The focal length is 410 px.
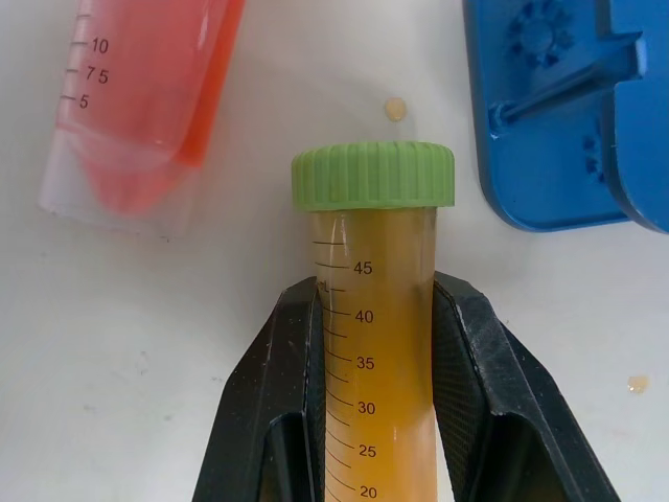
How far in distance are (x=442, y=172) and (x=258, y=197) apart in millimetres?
43

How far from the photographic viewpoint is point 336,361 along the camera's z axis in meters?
0.088

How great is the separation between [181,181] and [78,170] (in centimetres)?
2.1

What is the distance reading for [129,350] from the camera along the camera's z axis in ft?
0.344

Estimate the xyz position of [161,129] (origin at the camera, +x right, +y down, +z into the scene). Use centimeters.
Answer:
(-3.6, -2.6, 8.6)

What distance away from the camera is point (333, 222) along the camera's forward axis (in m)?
0.083

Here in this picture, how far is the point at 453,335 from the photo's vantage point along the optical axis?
74 millimetres

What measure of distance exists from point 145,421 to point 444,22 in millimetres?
127

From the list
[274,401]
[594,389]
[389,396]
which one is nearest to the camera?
[274,401]

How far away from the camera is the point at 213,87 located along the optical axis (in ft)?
0.299

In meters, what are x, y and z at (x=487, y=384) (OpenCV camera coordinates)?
(0.023, 0.020, 0.062)

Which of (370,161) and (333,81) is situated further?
(333,81)

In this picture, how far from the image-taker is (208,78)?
0.294ft

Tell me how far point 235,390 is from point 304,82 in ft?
0.234

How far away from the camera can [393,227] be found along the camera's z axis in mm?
80

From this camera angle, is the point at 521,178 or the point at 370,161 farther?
the point at 521,178

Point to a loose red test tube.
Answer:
(142, 94)

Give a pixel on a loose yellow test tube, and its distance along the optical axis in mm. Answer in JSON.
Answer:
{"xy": [376, 345], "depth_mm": 83}

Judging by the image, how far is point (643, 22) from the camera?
6.4cm
